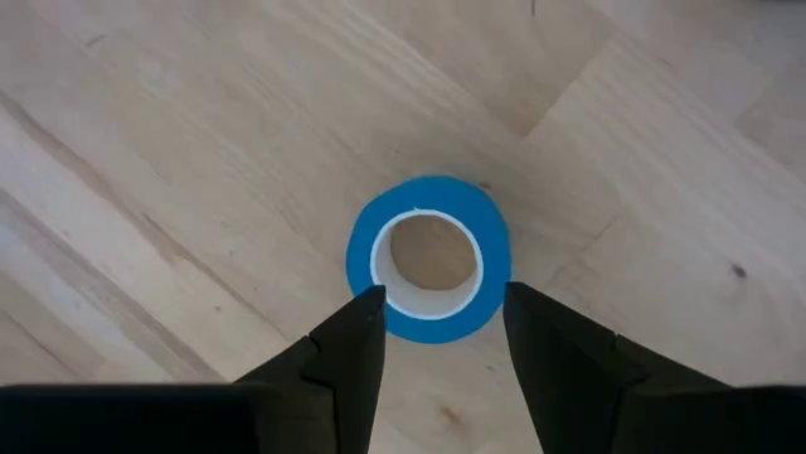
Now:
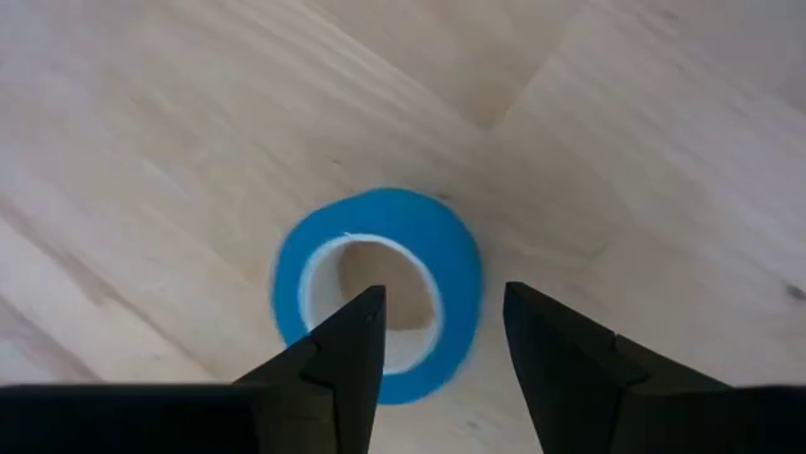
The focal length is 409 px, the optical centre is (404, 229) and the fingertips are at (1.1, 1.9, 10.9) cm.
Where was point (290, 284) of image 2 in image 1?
[365, 246]
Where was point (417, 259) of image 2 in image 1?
[467, 229]
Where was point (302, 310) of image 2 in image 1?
[371, 268]
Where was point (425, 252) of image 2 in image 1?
[475, 226]
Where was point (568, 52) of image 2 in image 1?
[587, 80]
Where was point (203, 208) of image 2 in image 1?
[276, 183]
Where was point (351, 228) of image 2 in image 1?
[418, 205]
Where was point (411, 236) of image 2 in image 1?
[461, 213]
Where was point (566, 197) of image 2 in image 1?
[579, 192]
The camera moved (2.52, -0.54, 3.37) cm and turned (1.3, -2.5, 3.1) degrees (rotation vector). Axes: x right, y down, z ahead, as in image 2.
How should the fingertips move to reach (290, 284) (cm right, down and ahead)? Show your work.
Match in image 1: (365, 246)
Lens distortion: small
With the camera's turn undone = (365, 246) rotated by (-1.3, 2.5, -3.1) degrees = (384, 257)
Shift in x = 384 − 290 = 94 px
Pixels from centre = 384 − 404 = -20 px
Depth = (focal length × move right − pixels from centre × move ahead) / shift = (409 × 2.52 − (-20) × 3.37) / 94 = (1030.68 − (-67.4)) / 94 = 1098.08 / 94 = 11.7 cm
Right of the camera = (x − centre x) × depth / focal length = (290 − 404) × 11.7 / 409 = -3.3 cm
Down from the camera = (y − centre y) × depth / focal length = (284 − 229) × 11.7 / 409 = 1.6 cm
From the fingertips = (right, down, depth) − fingertips = (-3.3, 1.6, 11.7) − (1.1, 1.9, 10.9) = (-4.4, -0.3, 0.8) cm
Between the fingers? maybe
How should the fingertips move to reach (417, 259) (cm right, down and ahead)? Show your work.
Match in image 1: (467, 229)
Lens distortion: small
With the camera's turn undone = (467, 229) rotated by (-1.3, 2.5, -3.1) degrees = (486, 234)
Shift in x = 486 − 417 = 69 px
Pixels from centre = 486 − 404 = 82 px
Depth = (focal length × move right − pixels from centre × move ahead) / shift = (409 × 2.52 − 82 × 3.37) / 69 = (1030.68 − 276.34) / 69 = 754.34 / 69 = 10.9 cm
Right of the camera = (x − centre x) × depth / focal length = (417 − 404) × 10.9 / 409 = 0.3 cm
Down from the camera = (y − centre y) × depth / focal length = (259 − 229) × 10.9 / 409 = 0.8 cm
From the fingertips = (right, down, depth) − fingertips = (0.3, 0.8, 10.9) − (1.1, 1.9, 10.9) = (-0.8, -1.1, 0.0) cm
Between the fingers? yes
